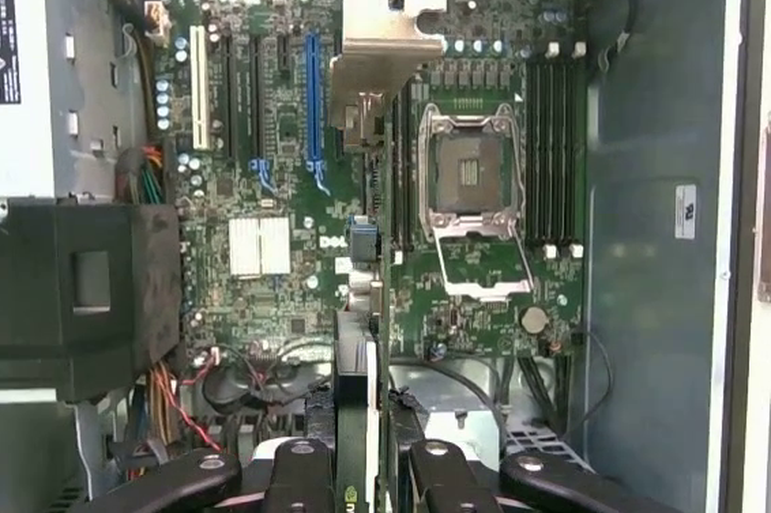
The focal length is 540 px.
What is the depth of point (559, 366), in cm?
43.1
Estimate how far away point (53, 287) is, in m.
0.254
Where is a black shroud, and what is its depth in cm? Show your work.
Pixel: (49, 285)
Edges: (47, 386), (50, 199)
Span in the image = √((50 − 47)² + (386 − 199)²) = 187 px
Physical span ≈ 9.4 cm
Depth = focal length × physical span ÷ span in the image = 540 × 9.4 ÷ 187 = 27.1 cm
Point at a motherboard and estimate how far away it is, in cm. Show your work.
Pixel: (266, 249)
Edges: (175, 149), (583, 149)
Span in the image = 583 − 175 = 408 px
Physical span ≈ 30.6 cm
Depth = focal length × physical span ÷ span in the image = 540 × 30.6 ÷ 408 = 40.5 cm
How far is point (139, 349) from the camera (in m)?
0.300
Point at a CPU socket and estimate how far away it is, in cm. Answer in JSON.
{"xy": [470, 174], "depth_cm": 40.3}
